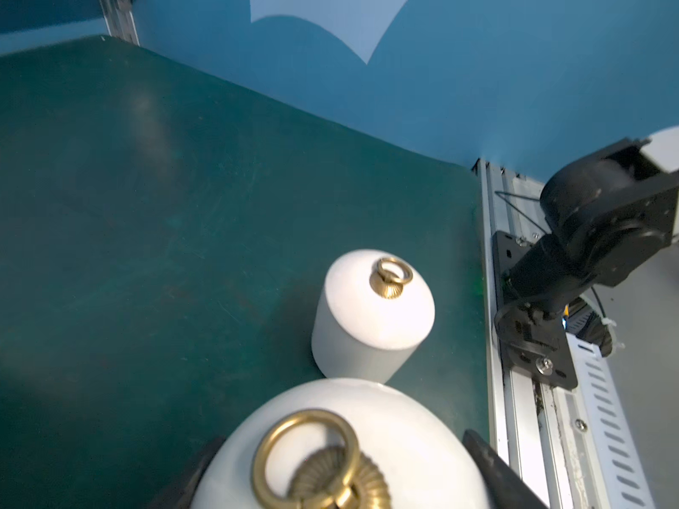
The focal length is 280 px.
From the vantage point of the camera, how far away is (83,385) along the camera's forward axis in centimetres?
17.8

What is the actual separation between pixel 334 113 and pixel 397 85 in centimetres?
12.4

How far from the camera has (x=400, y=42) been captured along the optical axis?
1.571 ft

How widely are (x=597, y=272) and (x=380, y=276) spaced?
0.651 ft

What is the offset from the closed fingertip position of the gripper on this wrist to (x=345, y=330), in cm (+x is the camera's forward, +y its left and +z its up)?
(7.6, -0.3, 1.5)

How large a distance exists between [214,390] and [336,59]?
1.713 ft

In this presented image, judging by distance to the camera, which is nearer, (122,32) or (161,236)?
(161,236)

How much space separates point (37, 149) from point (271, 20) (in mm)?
391

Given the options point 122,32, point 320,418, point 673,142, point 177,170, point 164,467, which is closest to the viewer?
point 320,418

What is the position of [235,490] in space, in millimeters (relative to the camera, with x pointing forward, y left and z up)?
(62, 24, -51)

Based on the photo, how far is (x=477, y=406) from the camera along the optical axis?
0.229 meters

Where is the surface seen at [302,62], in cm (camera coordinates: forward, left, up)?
(53.5, 6.6, 31.8)

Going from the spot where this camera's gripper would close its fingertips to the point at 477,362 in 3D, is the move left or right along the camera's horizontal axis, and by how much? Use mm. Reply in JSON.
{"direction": "right", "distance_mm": 127}

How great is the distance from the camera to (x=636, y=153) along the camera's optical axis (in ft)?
0.739

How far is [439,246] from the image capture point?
351 mm

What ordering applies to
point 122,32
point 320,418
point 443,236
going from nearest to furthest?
point 320,418, point 443,236, point 122,32

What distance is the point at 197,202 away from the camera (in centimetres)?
30.3

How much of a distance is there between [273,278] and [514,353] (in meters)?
0.234

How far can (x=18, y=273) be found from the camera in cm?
21.4

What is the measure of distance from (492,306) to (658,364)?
0.647 ft

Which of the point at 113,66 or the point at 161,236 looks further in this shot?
the point at 113,66

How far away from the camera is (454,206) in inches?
16.43

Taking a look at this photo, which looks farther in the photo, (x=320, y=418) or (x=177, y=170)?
(x=177, y=170)

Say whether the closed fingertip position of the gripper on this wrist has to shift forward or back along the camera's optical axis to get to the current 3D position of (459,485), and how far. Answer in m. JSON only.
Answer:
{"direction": "back", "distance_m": 0.029}

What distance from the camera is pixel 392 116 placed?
0.543 m

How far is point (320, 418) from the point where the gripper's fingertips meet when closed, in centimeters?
2.9

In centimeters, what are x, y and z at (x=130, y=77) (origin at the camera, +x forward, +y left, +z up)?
(42.5, 29.5, 23.2)
